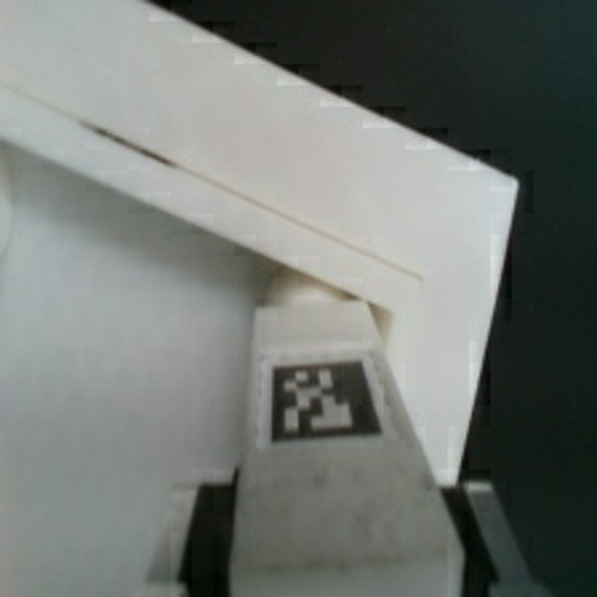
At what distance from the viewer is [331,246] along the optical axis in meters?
0.113

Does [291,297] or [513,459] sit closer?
[291,297]

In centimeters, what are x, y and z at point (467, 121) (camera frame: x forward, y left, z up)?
(13.7, -5.4, 3.2)

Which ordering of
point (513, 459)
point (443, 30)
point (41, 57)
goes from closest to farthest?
point (41, 57), point (443, 30), point (513, 459)

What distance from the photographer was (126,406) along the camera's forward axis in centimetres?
14.9

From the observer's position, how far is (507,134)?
0.452 ft

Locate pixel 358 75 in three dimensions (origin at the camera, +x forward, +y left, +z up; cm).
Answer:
(13.5, -1.8, 3.9)

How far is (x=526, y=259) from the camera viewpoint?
143mm

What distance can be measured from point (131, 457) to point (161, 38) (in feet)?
0.286

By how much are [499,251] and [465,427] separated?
3.0 cm

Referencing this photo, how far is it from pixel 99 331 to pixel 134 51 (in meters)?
0.063

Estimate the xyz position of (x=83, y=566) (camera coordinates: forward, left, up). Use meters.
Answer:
(0.159, 0.082, -0.058)

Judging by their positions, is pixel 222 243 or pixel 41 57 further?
pixel 222 243

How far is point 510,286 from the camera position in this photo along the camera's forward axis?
0.145 meters

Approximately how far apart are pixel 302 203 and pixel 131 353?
0.073 meters

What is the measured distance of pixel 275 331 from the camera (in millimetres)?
96

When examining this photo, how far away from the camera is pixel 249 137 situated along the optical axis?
0.109 m

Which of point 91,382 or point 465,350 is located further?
point 91,382

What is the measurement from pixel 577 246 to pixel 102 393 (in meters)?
0.166

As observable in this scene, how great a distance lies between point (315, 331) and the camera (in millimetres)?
96

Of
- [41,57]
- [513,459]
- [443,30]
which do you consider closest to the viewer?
[41,57]

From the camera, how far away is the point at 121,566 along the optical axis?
0.520 feet
